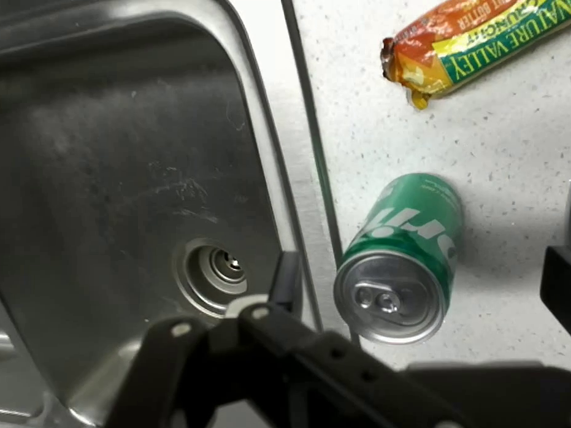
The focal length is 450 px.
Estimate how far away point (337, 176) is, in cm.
30.8
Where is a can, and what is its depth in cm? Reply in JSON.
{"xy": [395, 273], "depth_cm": 20.4}
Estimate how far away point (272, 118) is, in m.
0.301
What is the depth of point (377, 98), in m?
0.278
